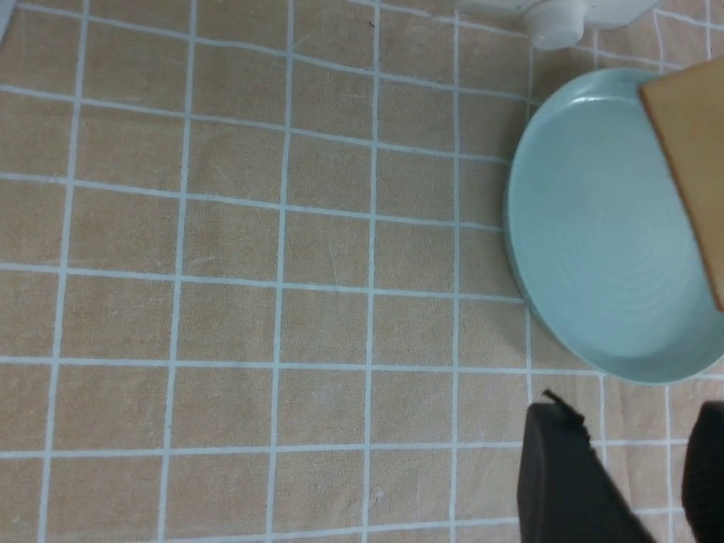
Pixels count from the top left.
> I'd like to know which is nearer the camera: point (601, 200) or point (196, 232).
point (196, 232)
> Is the camera closer to point (633, 74) than to point (119, 413)? True or false?
false
> Need depth of point (134, 24) from the camera. Measure in mm.
329 millimeters
